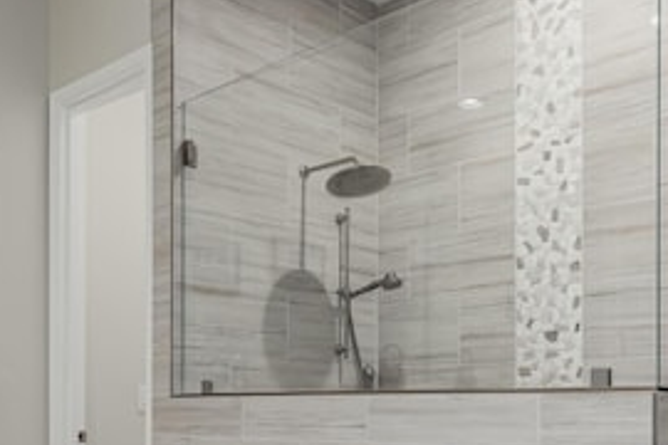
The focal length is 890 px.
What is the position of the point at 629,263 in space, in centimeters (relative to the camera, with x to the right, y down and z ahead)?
(75, 10, 222)

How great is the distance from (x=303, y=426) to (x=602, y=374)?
989mm

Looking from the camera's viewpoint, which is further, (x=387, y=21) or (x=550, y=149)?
(x=387, y=21)

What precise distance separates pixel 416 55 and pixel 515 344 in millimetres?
1000

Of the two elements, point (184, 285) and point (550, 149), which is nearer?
point (550, 149)

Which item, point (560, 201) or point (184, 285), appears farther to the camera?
point (184, 285)

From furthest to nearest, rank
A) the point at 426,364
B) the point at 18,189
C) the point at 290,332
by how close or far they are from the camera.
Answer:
the point at 18,189 → the point at 290,332 → the point at 426,364

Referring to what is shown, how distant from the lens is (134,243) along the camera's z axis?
14.6 feet

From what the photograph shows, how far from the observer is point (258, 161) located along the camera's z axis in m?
3.15

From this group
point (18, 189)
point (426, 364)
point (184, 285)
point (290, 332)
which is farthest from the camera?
point (18, 189)

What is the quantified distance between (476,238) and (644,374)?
59 centimetres

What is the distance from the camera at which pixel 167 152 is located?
3.51 m

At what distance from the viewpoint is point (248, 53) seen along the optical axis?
3.78 m

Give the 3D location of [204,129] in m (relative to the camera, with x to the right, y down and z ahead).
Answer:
(-0.47, -0.33, 3.40)

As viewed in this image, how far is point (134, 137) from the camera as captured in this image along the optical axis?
456cm

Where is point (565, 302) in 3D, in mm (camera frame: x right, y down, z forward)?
(599, 208, 2260)

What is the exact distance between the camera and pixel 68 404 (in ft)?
12.9

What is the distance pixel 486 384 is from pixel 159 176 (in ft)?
5.81

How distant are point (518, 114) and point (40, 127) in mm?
2452

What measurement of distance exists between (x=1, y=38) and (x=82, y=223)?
834 millimetres

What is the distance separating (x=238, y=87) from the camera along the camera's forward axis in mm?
3347

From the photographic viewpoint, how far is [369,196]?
268 cm

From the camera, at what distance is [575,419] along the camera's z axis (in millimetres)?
2007
